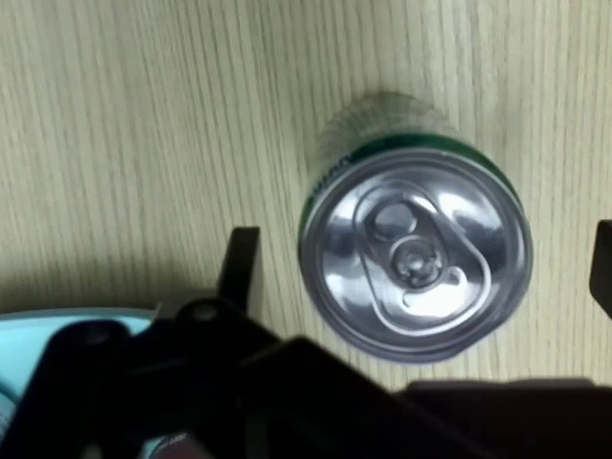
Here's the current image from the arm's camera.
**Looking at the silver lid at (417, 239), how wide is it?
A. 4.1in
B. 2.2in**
B.

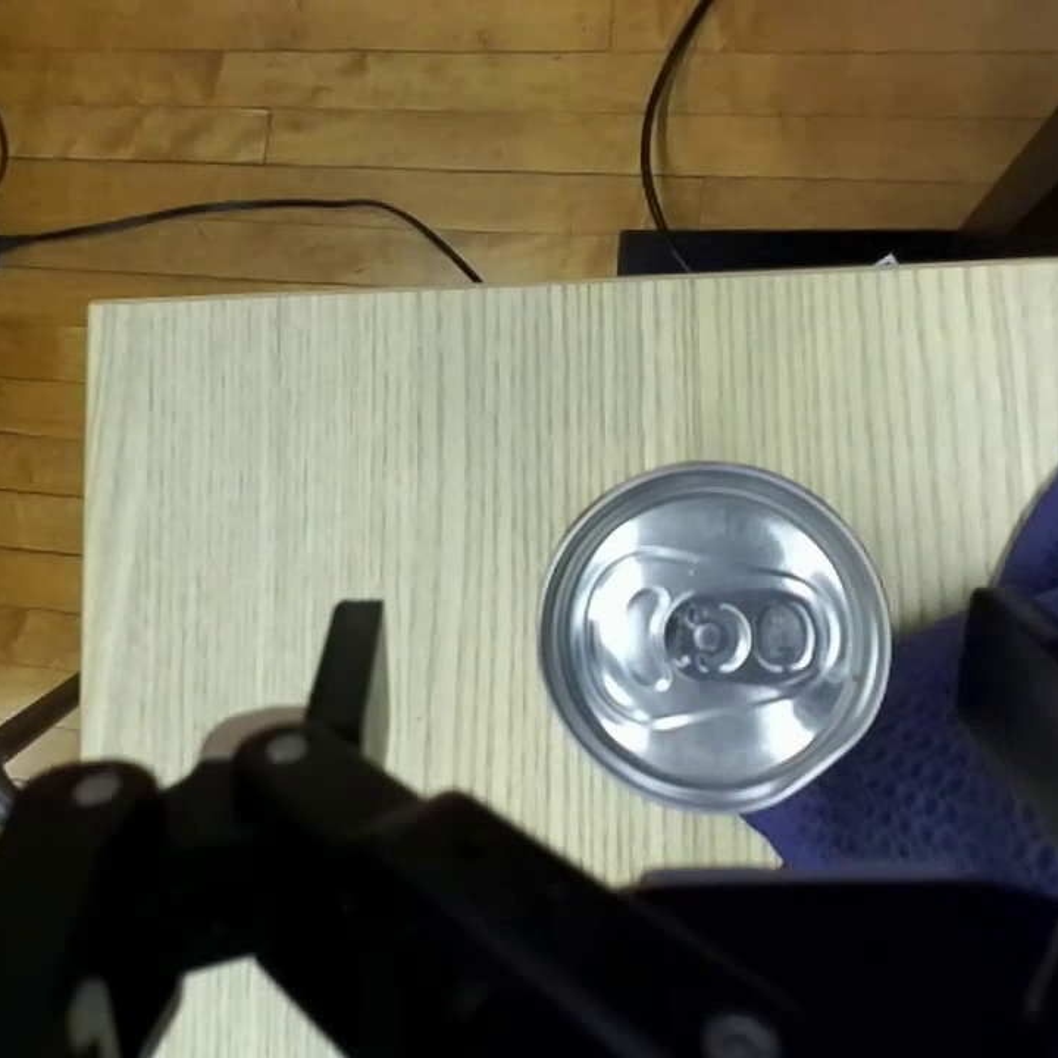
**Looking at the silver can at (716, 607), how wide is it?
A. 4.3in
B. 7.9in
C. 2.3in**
C.

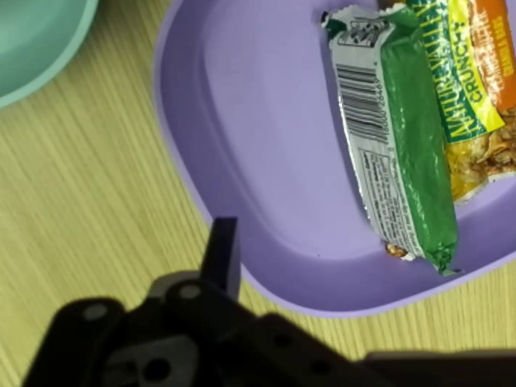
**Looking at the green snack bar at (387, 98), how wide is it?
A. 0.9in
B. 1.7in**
B.

